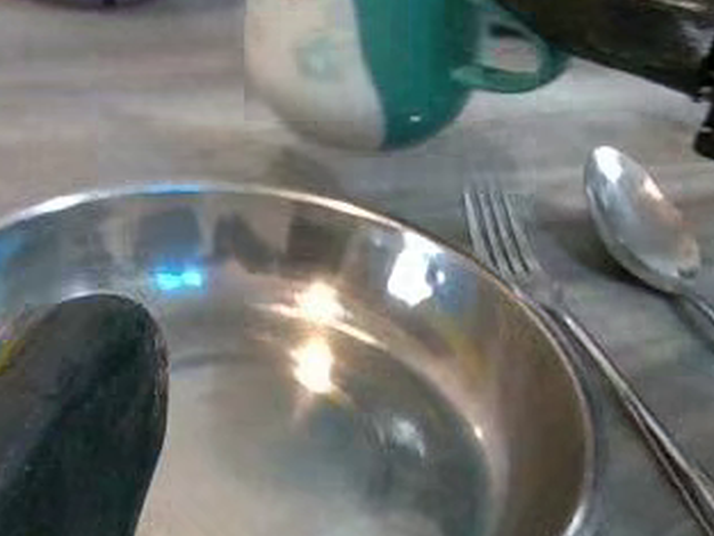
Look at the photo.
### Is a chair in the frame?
no

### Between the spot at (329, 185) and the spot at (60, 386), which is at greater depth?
spot at (329, 185)

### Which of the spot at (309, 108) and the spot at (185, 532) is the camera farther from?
spot at (309, 108)

